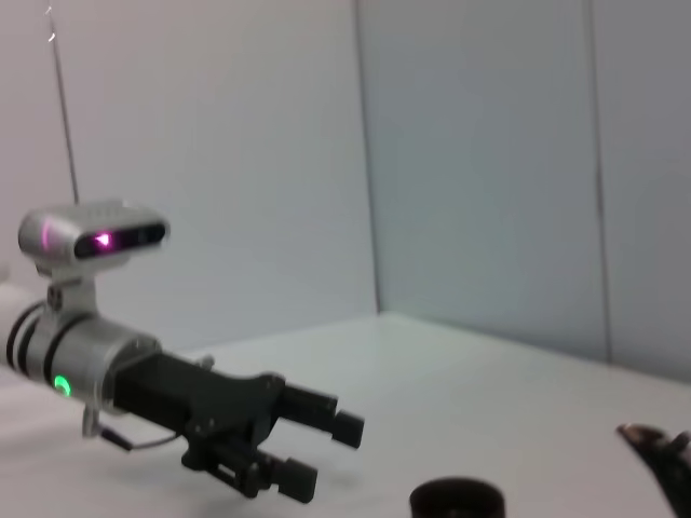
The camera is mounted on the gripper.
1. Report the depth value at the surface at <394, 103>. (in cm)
Close to 90.7 centimetres.
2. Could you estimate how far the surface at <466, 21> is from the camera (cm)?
76.7 centimetres from the camera.
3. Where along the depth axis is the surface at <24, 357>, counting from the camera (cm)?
Roughly 39.7 centimetres.
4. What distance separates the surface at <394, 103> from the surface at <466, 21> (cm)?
~17.0 centimetres
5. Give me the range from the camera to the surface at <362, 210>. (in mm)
It's roughly 988 millimetres from the lens.
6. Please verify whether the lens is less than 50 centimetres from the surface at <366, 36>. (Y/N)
N
